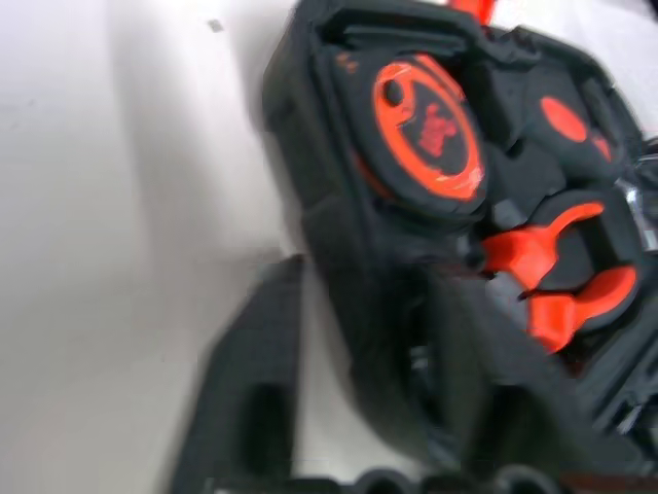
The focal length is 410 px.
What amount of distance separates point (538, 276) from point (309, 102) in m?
0.094

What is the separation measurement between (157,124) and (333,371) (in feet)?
0.269

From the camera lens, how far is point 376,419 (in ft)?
0.332

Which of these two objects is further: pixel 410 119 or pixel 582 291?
pixel 582 291

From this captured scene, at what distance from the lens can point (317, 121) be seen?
0.314ft

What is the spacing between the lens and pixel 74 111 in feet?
0.322

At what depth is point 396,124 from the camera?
0.355 ft

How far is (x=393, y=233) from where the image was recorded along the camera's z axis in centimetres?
10.1

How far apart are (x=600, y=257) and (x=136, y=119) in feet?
0.568

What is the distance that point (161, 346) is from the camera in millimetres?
93

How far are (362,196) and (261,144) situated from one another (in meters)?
0.043

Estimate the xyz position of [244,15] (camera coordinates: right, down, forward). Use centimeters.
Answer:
(-2.7, -7.5, 13.1)

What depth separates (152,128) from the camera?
10.7 cm

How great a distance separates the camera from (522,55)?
166mm

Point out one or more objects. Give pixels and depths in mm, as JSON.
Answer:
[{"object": "round orange tape measure", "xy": [428, 133], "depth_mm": 115}]

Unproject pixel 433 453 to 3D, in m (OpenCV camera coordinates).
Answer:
(0.024, 0.047, 0.092)

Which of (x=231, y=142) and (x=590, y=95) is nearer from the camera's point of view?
(x=231, y=142)

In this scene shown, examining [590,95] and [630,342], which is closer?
[630,342]
